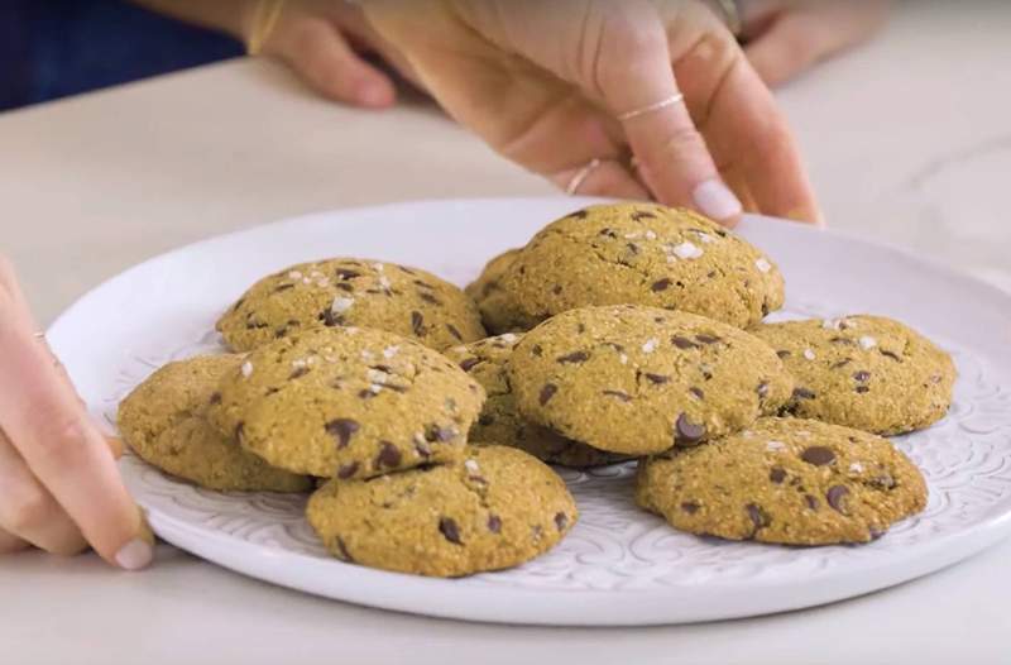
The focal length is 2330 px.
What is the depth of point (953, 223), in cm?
76.8
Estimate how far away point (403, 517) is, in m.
0.49
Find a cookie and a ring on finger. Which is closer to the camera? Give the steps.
Cookie: at (785, 484), depth ≈ 50.9 cm
Ring on finger: at (652, 108), depth ≈ 70.2 cm
Depths: 50.9 < 70.2
Answer: cookie
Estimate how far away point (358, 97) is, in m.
0.86
